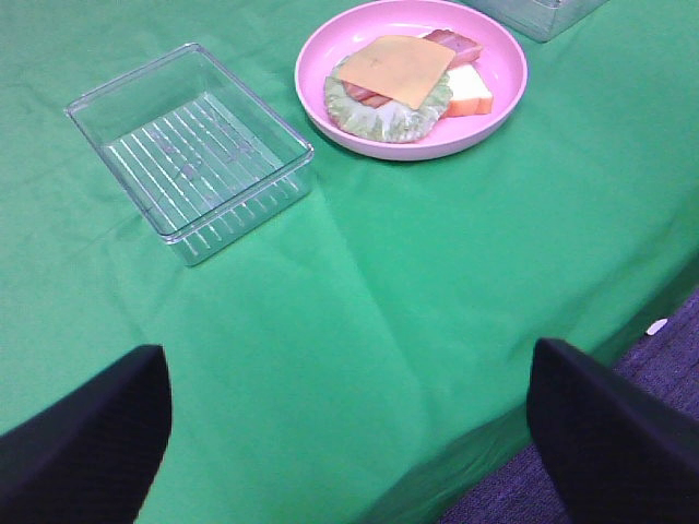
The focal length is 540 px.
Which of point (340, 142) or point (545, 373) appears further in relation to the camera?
point (340, 142)

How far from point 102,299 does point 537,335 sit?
31.6 cm

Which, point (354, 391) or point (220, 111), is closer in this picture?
point (354, 391)

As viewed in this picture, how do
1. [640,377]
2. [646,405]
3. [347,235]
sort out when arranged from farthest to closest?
[640,377], [347,235], [646,405]

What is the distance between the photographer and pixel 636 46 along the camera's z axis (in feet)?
1.755

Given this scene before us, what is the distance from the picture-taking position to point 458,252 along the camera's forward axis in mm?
410

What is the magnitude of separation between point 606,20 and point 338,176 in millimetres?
340

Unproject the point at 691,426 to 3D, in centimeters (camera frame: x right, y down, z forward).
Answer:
(5.2, 2.9, 8.3)

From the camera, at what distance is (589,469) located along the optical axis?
0.096 m

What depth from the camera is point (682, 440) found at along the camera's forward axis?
7.8cm

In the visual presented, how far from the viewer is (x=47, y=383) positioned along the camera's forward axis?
0.370 meters

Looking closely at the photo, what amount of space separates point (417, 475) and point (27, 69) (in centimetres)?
55.5

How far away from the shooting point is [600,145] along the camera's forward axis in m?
0.464

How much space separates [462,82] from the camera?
485 mm

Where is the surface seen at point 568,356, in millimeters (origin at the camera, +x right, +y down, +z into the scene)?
(43, 23, 107)

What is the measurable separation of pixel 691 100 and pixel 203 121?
0.446m

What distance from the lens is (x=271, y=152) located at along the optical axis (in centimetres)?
48.1

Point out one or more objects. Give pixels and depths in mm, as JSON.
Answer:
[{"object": "tray", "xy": [191, 153], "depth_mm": 487}]
